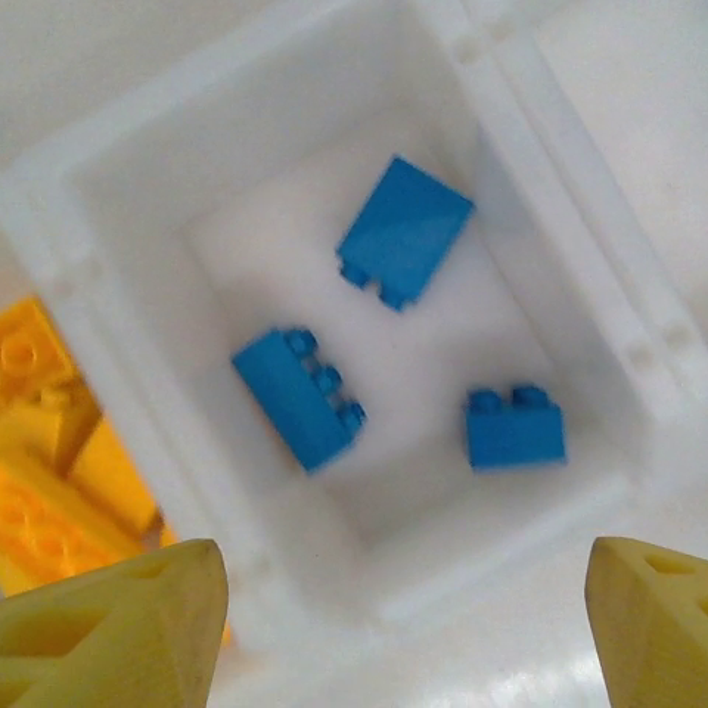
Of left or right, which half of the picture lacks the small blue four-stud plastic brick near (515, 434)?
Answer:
Left
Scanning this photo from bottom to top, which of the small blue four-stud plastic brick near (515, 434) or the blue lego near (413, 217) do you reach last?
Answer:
The blue lego
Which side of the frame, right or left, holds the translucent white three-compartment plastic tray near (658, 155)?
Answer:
Right
